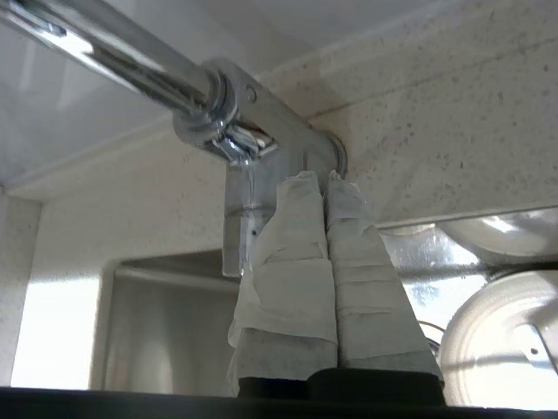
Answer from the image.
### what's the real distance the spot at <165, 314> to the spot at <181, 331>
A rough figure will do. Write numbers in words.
thirty-two millimetres

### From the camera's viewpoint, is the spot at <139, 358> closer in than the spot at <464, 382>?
no

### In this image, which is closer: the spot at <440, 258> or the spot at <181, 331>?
the spot at <440, 258>

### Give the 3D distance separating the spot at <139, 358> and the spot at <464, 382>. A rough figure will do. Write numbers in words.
three hundred forty-five millimetres

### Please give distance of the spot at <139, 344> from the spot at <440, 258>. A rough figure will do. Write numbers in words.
three hundred forty-five millimetres

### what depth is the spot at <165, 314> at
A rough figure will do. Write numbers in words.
four hundred forty-seven millimetres

